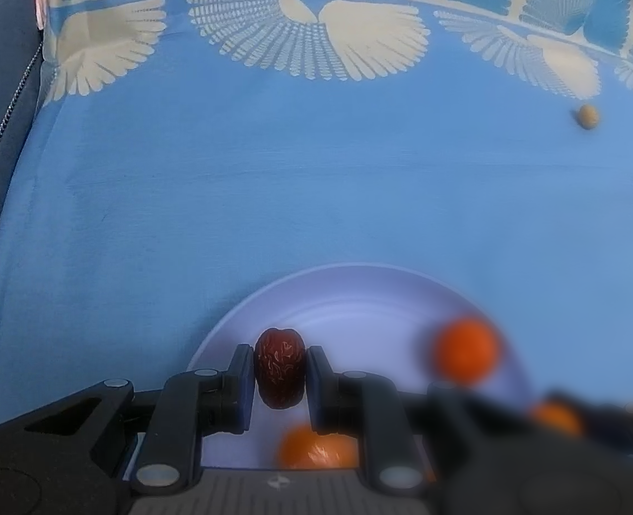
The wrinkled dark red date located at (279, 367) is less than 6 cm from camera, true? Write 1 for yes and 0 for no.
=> 0
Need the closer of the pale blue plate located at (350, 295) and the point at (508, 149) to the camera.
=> The pale blue plate located at (350, 295), it seems.
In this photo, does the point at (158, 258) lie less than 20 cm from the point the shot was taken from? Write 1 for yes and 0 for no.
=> 0
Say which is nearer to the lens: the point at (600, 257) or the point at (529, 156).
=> Should be the point at (600, 257).
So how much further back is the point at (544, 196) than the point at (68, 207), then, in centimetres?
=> Approximately 6.9 cm.
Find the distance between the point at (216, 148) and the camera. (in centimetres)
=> About 31.1 cm.
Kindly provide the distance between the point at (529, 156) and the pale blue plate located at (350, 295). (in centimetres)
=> About 24.9 cm.
